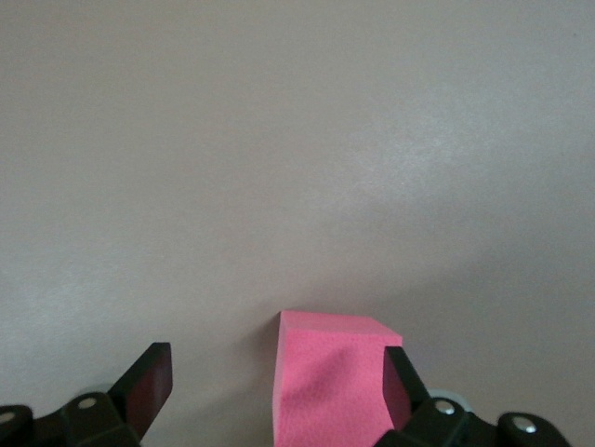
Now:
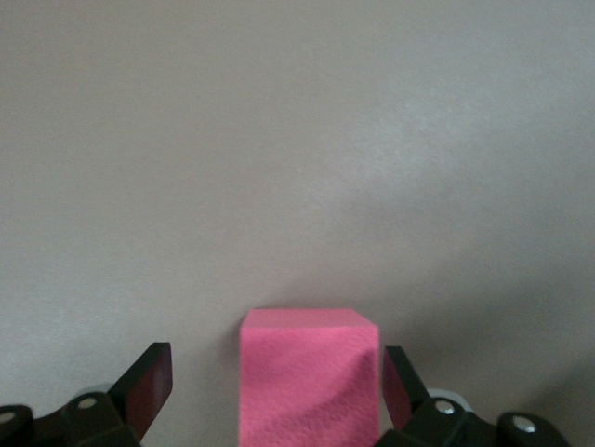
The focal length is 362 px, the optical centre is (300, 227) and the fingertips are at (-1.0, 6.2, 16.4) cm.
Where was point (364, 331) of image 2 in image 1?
[391, 338]
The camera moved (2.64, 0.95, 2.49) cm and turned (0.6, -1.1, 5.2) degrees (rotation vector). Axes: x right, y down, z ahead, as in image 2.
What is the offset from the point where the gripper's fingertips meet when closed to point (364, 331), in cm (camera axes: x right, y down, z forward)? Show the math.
Same point in image 1: (391, 338)
Lens distortion: small
Without the rotation = (391, 338) rotated by (-0.6, 1.1, -5.2) degrees = (409, 334)
Shift in x = 409 − 364 = 45 px
Pixels from centre = 409 − 300 = 109 px
Depth = (focal length × move right − pixels from centre × move ahead) / shift = (362 × 2.64 − 109 × 2.49) / 45 = (955.68 − 271.41) / 45 = 684.27 / 45 = 15.2 cm
Right of the camera = (x − centre x) × depth / focal length = (364 − 300) × 15.2 / 362 = 2.7 cm
Down from the camera = (y − centre y) × depth / focal length = (331 − 227) × 15.2 / 362 = 4.4 cm
Offset = (right, down, depth) − fingertips = (2.7, 4.4, 15.2) − (-1.0, 6.2, 16.4) = (3.7, -1.8, -1.2) cm
Would closing now pinch that exact spot? no
